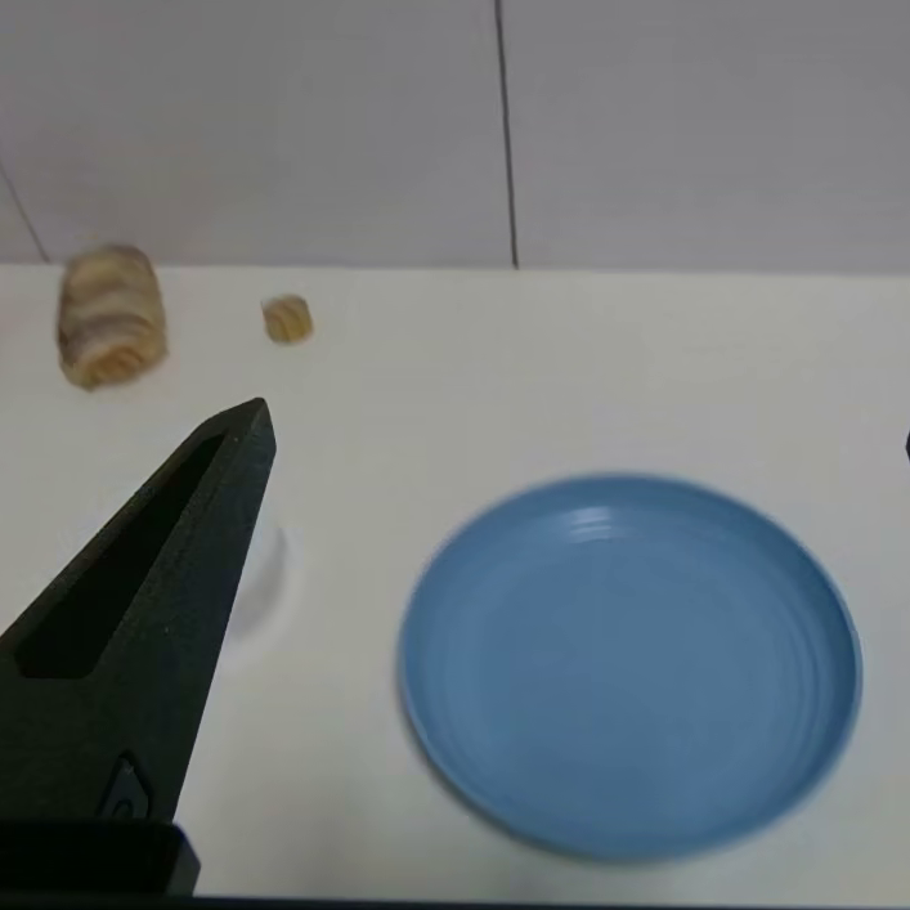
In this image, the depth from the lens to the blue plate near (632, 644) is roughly 40 cm.
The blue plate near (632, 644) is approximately 20 cm in width.
